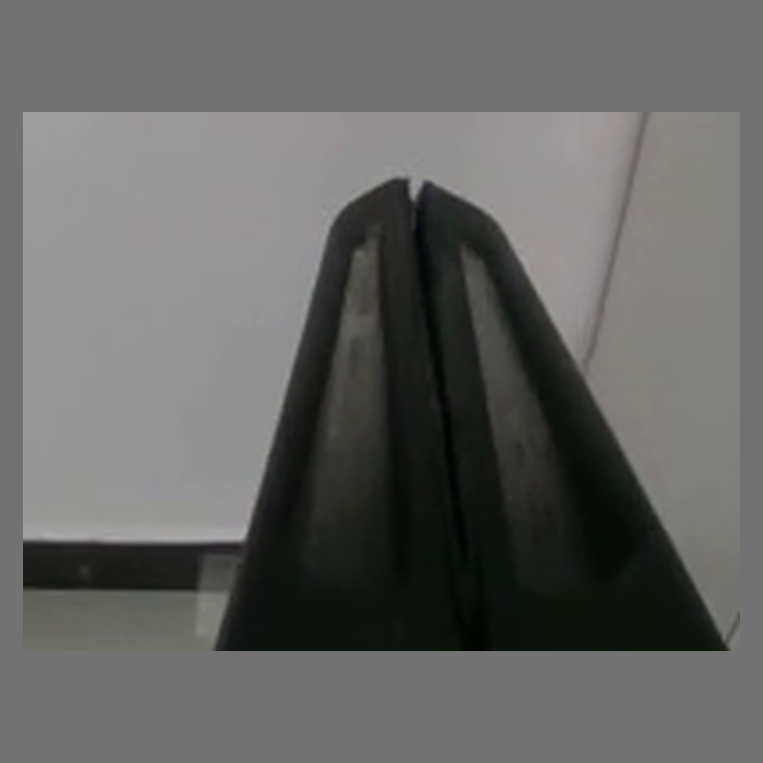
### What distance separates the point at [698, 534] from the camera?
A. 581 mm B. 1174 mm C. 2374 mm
A

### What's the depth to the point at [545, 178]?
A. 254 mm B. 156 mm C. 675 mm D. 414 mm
C

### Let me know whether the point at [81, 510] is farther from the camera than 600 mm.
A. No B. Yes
B

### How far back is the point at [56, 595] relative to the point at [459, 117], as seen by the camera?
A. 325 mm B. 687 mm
A

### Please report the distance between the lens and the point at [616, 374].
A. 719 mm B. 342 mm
A

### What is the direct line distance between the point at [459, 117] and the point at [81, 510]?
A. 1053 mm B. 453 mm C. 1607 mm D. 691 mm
B

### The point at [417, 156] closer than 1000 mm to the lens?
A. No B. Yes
B

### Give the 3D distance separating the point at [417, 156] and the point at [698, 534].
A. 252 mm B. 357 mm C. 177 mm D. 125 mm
A

